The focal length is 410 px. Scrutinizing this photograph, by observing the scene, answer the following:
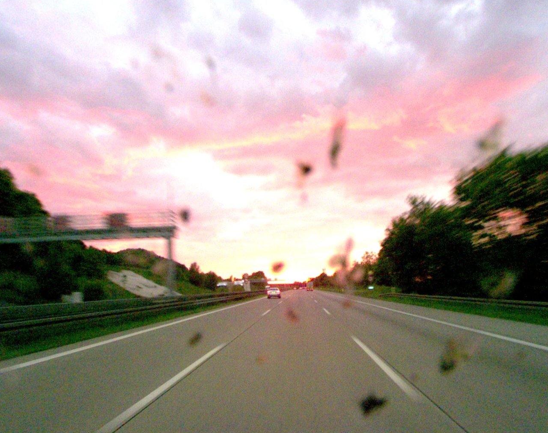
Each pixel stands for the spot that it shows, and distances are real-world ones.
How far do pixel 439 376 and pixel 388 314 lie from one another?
15134 millimetres

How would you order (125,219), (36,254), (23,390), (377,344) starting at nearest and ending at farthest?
(23,390) < (377,344) < (125,219) < (36,254)

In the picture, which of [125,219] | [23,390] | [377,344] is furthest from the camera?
[125,219]

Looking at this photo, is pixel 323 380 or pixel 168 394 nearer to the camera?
pixel 168 394

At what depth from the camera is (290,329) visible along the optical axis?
14.4 meters

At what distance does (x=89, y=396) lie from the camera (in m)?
5.93

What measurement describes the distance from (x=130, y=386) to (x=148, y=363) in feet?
6.96

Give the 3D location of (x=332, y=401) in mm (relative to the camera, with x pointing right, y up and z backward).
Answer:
(780, -2416, -5148)

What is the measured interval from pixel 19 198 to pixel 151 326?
71222 millimetres

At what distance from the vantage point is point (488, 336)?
1119 cm

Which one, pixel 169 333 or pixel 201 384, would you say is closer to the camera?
pixel 201 384

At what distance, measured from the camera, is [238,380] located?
6.64m

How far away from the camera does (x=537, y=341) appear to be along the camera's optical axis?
998cm

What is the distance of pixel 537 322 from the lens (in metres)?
14.4

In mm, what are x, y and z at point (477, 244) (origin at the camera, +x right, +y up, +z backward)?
(15933, -2228, -31675)

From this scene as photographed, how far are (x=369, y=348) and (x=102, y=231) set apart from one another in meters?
23.8

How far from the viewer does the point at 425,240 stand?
38903 millimetres

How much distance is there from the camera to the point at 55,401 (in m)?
5.67

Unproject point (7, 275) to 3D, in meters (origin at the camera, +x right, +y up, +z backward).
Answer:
(-34.52, -7.92, -55.29)

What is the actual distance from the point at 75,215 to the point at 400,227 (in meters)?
34.5

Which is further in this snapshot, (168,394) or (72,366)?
(72,366)

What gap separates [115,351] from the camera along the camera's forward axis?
34.2 feet

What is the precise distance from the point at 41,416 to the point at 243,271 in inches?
2141
